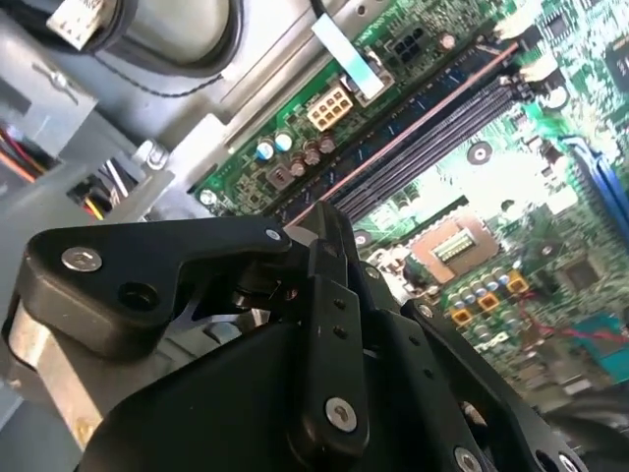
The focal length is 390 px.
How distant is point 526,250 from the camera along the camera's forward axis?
0.217 meters

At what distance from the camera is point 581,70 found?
168 mm

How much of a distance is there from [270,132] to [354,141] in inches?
1.57

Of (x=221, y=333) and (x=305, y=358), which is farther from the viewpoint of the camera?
(x=221, y=333)

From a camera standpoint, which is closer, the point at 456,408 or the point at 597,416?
the point at 456,408

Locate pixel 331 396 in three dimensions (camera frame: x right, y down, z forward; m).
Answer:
(0.003, 0.027, 0.064)

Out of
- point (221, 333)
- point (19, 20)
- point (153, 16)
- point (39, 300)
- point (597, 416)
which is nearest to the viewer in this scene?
point (39, 300)

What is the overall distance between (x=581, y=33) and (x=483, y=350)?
0.621 ft

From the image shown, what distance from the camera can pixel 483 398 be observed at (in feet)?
0.298

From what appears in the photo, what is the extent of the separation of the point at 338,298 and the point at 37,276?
6.0 cm

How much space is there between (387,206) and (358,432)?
154 millimetres

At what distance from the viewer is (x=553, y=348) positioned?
9.86 inches

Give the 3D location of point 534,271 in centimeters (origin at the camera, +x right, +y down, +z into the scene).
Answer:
(12.8, 2.1, 22.5)

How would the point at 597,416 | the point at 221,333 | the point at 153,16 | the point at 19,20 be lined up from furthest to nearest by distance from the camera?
the point at 221,333 > the point at 597,416 > the point at 153,16 > the point at 19,20

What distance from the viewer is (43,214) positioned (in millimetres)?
132

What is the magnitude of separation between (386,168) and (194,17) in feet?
0.369

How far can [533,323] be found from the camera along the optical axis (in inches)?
9.66

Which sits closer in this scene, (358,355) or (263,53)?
(358,355)

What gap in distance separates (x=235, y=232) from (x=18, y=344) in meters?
0.051

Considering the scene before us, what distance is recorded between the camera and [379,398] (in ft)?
0.255

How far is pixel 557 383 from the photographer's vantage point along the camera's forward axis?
0.774 ft

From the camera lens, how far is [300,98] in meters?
0.176

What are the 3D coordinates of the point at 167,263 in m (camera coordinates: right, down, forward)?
(-0.030, 0.006, 0.080)
